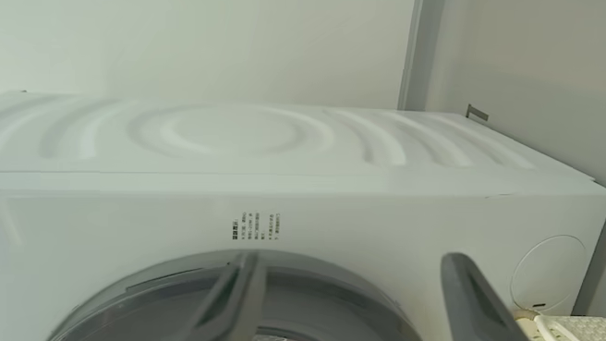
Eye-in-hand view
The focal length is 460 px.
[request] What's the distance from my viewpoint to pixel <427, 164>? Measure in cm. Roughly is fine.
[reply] 47 cm
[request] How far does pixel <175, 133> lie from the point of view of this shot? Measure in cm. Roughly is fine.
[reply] 49 cm
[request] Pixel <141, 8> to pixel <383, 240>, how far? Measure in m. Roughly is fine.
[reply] 0.70 m
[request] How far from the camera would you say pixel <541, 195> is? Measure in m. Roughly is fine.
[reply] 0.42 m
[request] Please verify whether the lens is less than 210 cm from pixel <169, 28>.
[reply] yes
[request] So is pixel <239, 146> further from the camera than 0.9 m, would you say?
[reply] no
